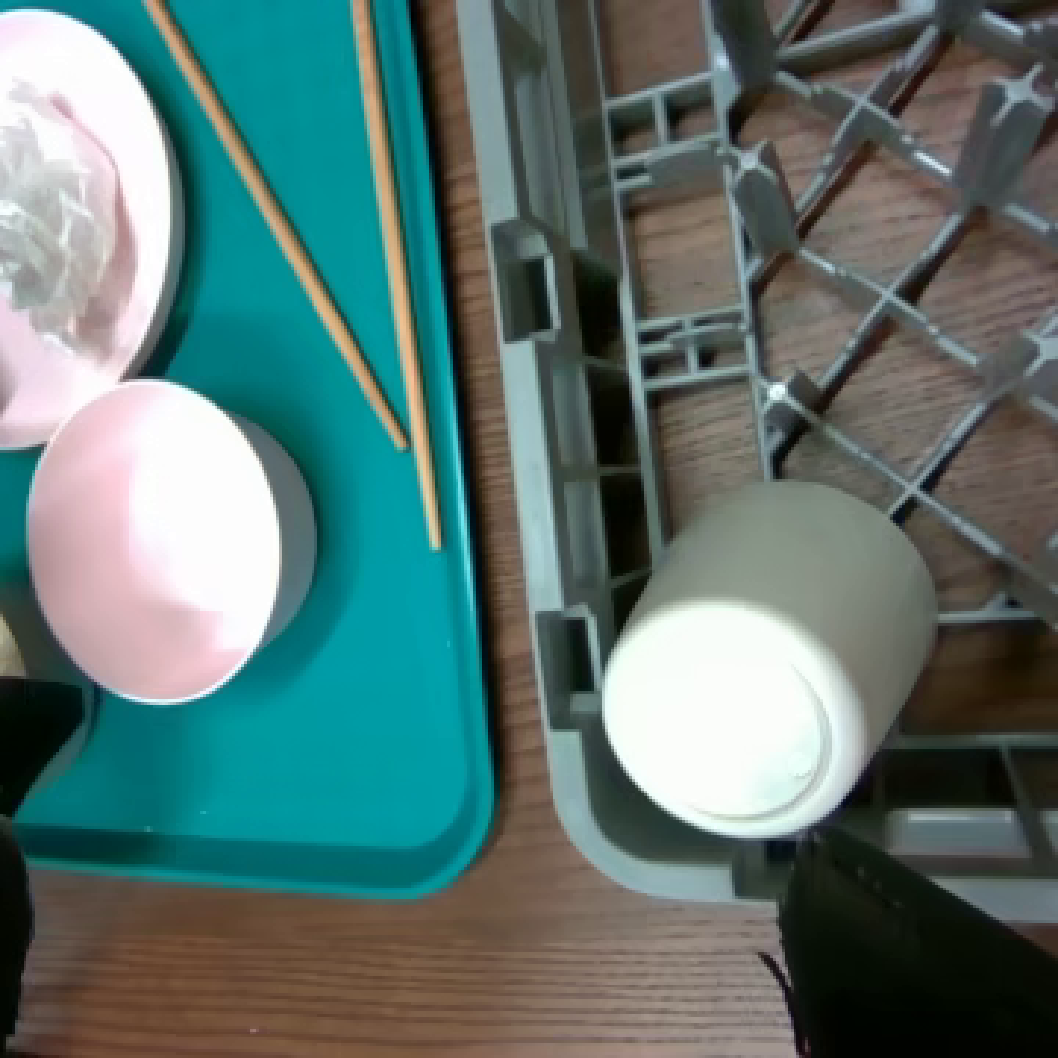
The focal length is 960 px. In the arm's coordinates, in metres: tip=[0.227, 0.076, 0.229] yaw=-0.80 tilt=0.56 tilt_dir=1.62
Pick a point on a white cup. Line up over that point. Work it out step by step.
White cup: pixel (774, 645)
Spot straight below the gripper: (648, 649)
Gap right in the image ≈ 0.026 m
Gap up in the image ≈ 0.004 m
Image right, in the arm's axes = (cos(yaw), sin(yaw)) = (cos(-0.80), sin(-0.80)) = (0.697, -0.717)
Image up, in the arm's axes = (-sin(yaw), cos(yaw)) = (0.717, 0.697)
Move = gap right * image right + gap up * image up = 0.026 * (0.697, -0.717) + 0.004 * (0.717, 0.697) = (0.021, -0.016) m
Target = tip + move = (0.227, 0.076) + (0.021, -0.016) = (0.248, 0.060) m
Length of the move = sqrt(0.021^2 + (-0.016)^2) = 0.026 m
Lined up to begin with (within 0.02 m)? 0.026 >= 0.02, so no
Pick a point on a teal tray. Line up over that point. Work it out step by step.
Teal tray: pixel (304, 783)
Spot straight below the gripper: (648, 649)
Gap right in the image ≈ -0.157 m
Gap up in the image ≈ -0.090 m
Image right, in the arm's axes = (cos(yaw), sin(yaw)) = (cos(-0.80), sin(-0.80)) = (0.697, -0.717)
Image up, in the arm's axes = (-sin(yaw), cos(yaw)) = (0.717, 0.697)
Move = gap right * image right + gap up * image up = -0.157 * (0.697, -0.717) + (-0.090) * (0.717, 0.697) = (-0.174, 0.050) m
Target = tip + move = (0.227, 0.076) + (-0.174, 0.050) = (0.053, 0.126) m
Length of the move = sqrt((-0.174)^2 + 0.050^2) = 0.181 m
Lined up to begin with (within 0.02 m)? 0.181 >= 0.02, so no
